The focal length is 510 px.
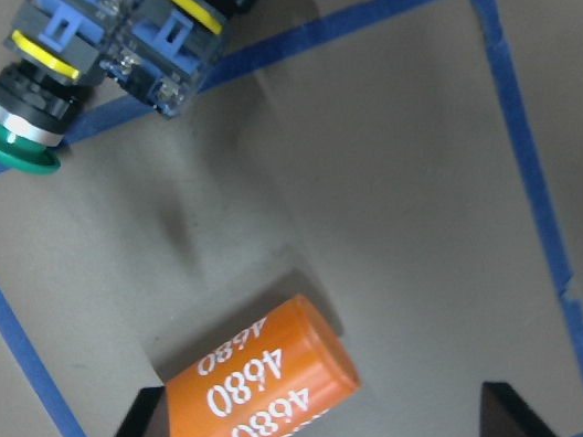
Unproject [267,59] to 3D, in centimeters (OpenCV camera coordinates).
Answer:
(-1.0, -6.5, 20.8)

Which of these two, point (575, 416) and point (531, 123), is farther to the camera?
point (575, 416)

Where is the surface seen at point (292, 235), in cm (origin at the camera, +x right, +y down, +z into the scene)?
(0.0, 0.8, 22.5)

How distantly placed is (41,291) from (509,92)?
0.22 metres

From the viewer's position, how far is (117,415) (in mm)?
237

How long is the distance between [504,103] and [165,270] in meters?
0.16

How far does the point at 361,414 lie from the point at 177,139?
0.16 m

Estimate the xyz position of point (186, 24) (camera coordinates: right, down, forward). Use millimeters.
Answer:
(-35, -65, 170)

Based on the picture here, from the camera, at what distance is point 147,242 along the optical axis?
0.22 meters

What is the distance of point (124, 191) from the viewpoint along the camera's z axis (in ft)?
0.70

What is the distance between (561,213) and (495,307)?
0.171ft

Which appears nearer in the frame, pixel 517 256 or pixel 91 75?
pixel 91 75

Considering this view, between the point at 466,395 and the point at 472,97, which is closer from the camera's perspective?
the point at 472,97

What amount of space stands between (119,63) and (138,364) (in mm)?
134

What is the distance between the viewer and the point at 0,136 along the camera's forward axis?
0.574 ft

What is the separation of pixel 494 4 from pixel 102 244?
0.631 ft

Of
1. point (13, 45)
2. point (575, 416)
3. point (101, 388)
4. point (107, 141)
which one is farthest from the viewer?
point (575, 416)

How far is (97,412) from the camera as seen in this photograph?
23.5 centimetres

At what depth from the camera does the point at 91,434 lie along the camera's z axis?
23.8cm

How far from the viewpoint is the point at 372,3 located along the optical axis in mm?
207

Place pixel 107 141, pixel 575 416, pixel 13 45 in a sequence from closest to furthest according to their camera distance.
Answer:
1. pixel 13 45
2. pixel 107 141
3. pixel 575 416

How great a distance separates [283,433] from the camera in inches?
7.76

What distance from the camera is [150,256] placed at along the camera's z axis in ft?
0.73
